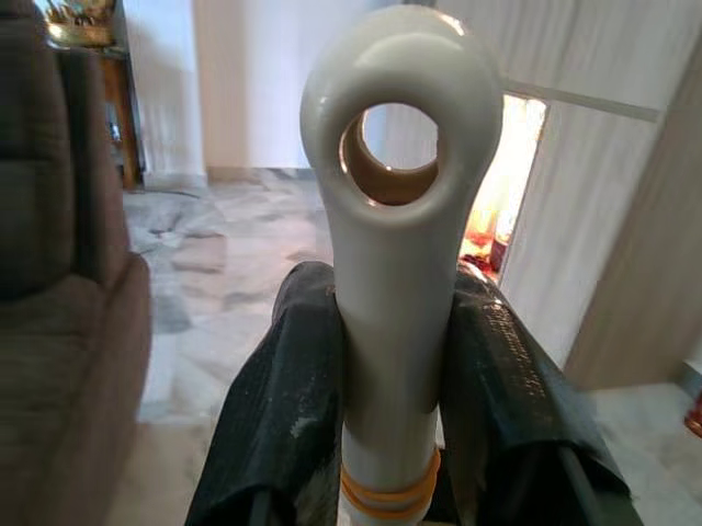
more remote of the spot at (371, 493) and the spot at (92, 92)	spot at (92, 92)
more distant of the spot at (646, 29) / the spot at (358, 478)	spot at (646, 29)
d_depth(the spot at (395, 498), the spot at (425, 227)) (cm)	3.1
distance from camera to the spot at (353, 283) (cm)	7.1
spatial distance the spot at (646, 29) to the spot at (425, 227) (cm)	118.4
